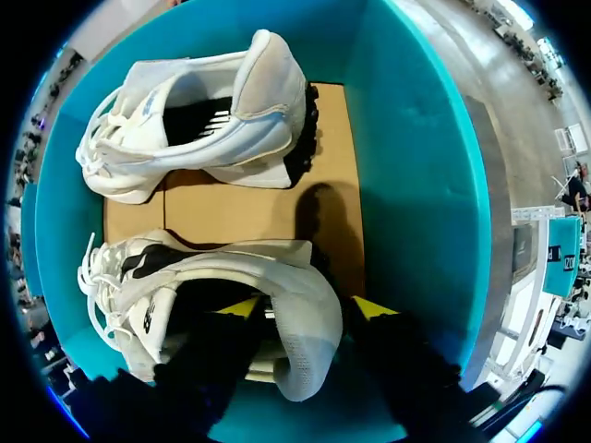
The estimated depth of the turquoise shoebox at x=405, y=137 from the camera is 9.1cm.
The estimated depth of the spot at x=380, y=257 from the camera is 15.0cm.
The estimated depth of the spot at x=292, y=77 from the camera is 7.4cm.
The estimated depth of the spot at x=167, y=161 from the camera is 8.8cm.
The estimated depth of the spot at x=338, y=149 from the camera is 18.2cm.
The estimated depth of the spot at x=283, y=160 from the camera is 14.1cm.
